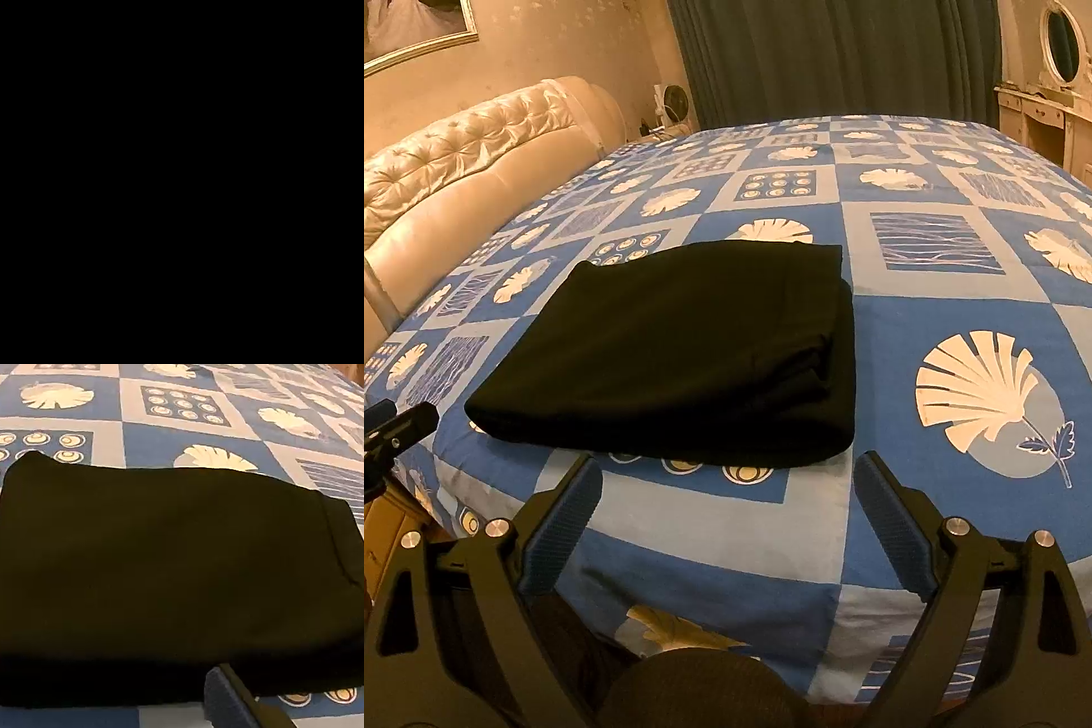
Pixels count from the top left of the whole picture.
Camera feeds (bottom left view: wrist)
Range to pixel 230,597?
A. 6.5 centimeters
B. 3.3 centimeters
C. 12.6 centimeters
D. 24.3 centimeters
D
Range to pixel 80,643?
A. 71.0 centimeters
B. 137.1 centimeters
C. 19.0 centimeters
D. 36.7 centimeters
C
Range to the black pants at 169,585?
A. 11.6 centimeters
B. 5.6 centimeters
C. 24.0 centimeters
C
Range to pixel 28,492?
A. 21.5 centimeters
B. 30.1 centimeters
B
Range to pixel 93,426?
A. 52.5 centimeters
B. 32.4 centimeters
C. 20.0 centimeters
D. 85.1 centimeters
A
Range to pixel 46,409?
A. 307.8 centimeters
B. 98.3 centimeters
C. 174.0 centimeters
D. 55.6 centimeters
D
